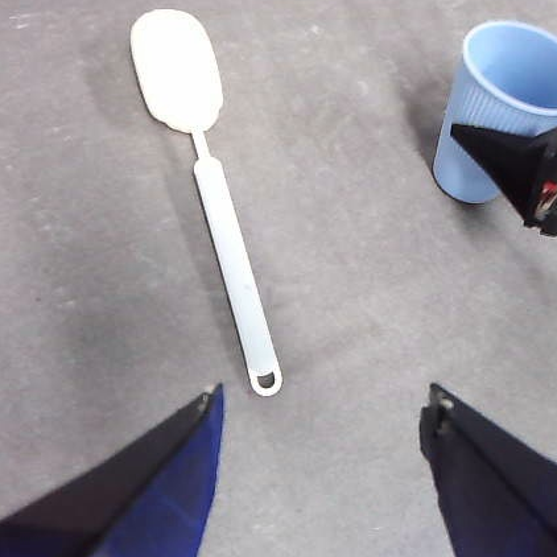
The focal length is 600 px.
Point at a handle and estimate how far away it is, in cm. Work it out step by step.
Pixel: (255, 337)
Edges: (204, 155), (270, 395)
Size in pixels = sqrt((270 - 204)**2 + (395 - 155)**2) = 249 px
True size ~ 16.8 cm
Depth = focal length * true size / size in pixels = 600 * 16.8 / 249 = 40.5 cm
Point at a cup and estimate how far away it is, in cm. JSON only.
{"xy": [522, 82], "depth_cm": 43.2}
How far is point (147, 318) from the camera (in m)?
0.376
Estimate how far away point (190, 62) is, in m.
0.411
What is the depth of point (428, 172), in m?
0.477
